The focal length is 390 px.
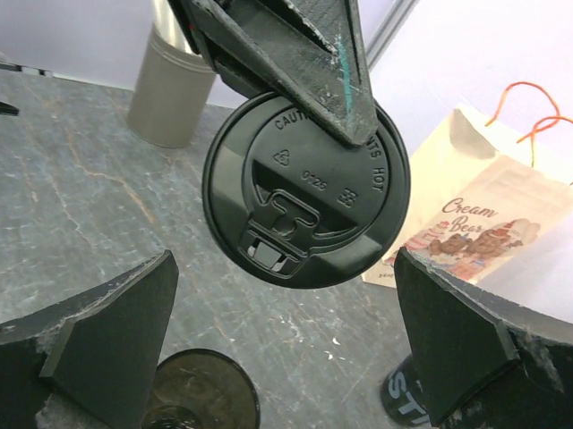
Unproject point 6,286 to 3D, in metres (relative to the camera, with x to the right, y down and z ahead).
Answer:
(-0.258, 0.066, 0.355)

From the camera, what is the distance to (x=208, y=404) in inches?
12.98

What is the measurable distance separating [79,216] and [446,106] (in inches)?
26.97

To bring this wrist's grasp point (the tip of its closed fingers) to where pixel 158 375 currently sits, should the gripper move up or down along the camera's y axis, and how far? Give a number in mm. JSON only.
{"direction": "down", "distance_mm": 102}

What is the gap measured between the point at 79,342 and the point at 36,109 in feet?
1.841

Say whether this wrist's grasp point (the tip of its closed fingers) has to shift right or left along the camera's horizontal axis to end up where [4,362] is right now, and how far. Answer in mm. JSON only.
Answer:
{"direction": "left", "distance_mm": 43}

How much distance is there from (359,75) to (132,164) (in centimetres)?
46.3

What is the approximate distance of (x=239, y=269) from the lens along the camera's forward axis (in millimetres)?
501

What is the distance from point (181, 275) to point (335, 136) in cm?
35.1

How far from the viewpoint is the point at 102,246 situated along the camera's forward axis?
0.431 metres

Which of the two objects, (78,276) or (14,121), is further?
(14,121)

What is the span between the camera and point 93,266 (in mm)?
409

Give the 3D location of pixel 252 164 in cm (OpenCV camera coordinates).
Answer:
(-1.4, -2.0, 15.5)

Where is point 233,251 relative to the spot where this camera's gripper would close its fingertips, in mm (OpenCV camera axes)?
(-22, -2, 14)

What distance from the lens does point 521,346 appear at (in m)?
0.068

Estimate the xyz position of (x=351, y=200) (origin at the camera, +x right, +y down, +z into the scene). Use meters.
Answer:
(0.026, -0.006, 0.157)

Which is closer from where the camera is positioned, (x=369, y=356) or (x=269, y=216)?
(x=269, y=216)

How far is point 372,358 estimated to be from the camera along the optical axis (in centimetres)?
50.3

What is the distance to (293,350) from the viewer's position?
17.90 inches

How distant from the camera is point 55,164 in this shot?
1.566ft

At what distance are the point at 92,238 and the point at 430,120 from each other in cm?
67.2

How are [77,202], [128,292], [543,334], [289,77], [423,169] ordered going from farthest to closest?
1. [423,169]
2. [77,202]
3. [289,77]
4. [128,292]
5. [543,334]

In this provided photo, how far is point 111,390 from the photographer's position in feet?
0.312

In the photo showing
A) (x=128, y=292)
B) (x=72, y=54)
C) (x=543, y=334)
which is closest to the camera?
(x=543, y=334)

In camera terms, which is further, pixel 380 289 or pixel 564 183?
pixel 380 289

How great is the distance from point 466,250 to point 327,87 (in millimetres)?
511

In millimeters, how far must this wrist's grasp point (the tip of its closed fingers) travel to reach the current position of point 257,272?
21
